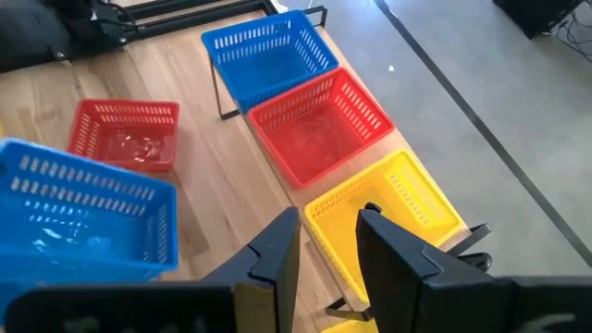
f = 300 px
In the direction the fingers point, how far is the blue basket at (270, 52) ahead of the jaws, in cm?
40.1 cm
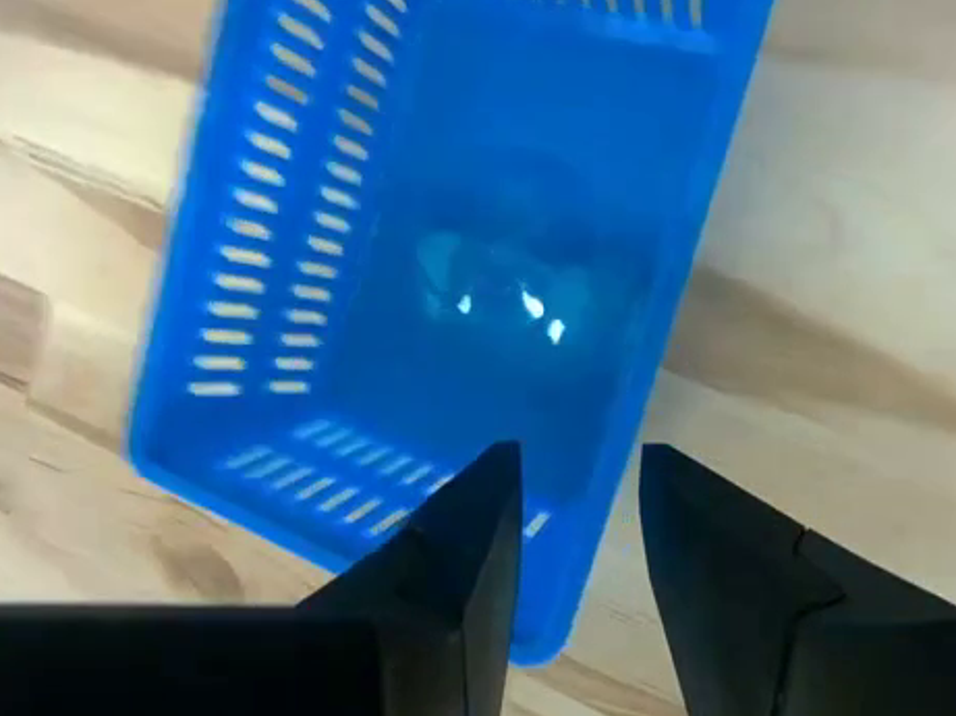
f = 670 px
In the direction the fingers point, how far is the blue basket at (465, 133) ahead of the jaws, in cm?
11.0 cm
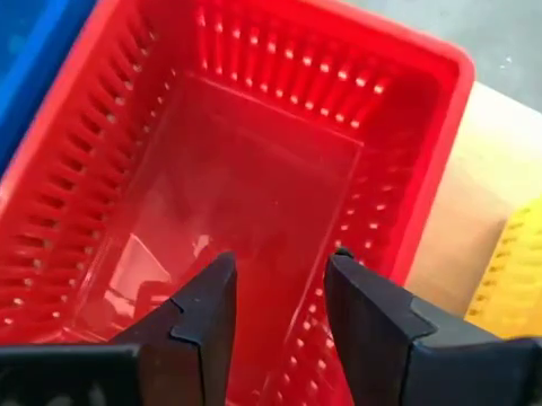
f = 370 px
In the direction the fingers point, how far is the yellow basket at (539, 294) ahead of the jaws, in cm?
0.9 cm
